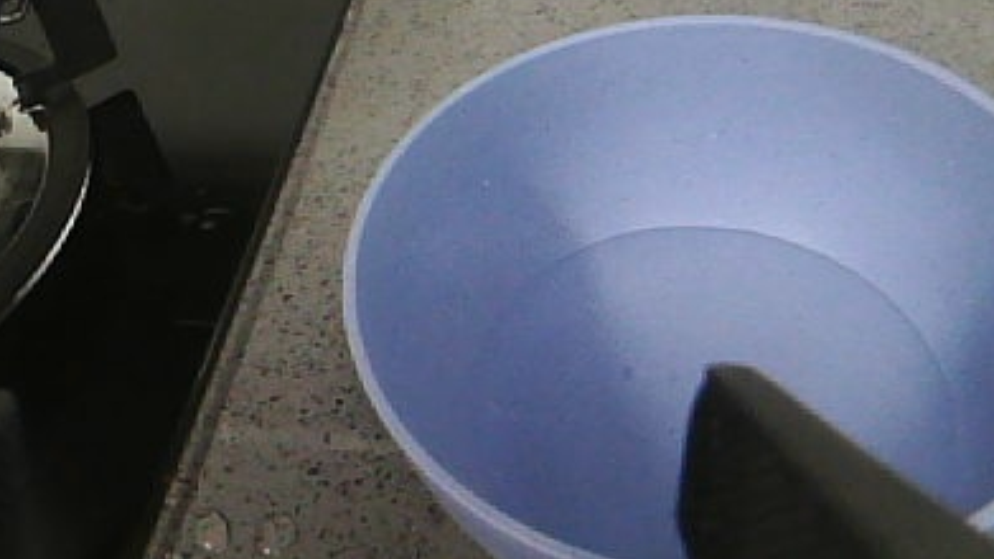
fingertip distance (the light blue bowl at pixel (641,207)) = 22 centimetres.
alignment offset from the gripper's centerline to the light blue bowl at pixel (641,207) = 8 centimetres to the right, then 6 centimetres down.
